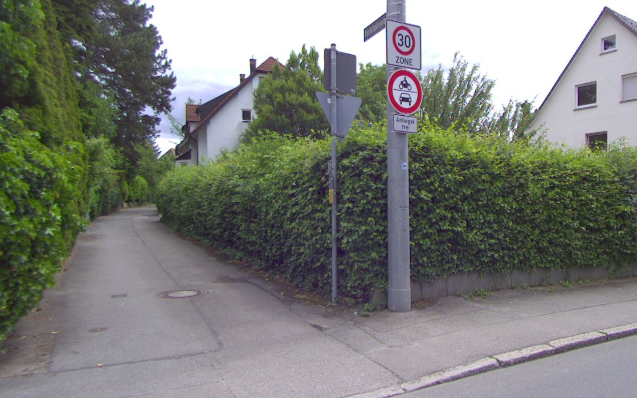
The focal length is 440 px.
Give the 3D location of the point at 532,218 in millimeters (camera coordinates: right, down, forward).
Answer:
(3738, 330, 7457)

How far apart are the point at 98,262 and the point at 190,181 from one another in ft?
18.9

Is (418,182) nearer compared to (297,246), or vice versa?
(418,182)

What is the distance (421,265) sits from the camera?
6473mm

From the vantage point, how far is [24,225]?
4191 millimetres

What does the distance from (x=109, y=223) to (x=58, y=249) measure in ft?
60.8

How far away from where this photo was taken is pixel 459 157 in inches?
270

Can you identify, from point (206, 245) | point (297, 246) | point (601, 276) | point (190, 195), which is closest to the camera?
point (297, 246)

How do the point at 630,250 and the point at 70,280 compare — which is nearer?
the point at 70,280

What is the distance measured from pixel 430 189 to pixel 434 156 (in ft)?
1.60

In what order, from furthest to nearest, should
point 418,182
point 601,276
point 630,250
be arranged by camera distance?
point 630,250
point 601,276
point 418,182

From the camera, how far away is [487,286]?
23.3 ft

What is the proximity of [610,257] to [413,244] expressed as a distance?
5.38 m

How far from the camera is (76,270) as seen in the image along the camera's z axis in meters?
9.16

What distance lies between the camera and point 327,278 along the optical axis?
21.2 ft

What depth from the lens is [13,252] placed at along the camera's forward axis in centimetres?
410

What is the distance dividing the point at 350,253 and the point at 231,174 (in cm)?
571

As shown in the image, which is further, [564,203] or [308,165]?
[564,203]

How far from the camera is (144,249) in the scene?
1238 centimetres

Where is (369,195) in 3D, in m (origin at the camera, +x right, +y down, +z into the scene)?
(0.74, -0.05, 6.25)

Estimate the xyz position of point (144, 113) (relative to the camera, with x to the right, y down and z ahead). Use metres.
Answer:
(-16.02, -7.60, 41.84)

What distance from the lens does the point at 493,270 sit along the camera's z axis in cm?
717

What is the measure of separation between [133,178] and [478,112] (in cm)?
4376
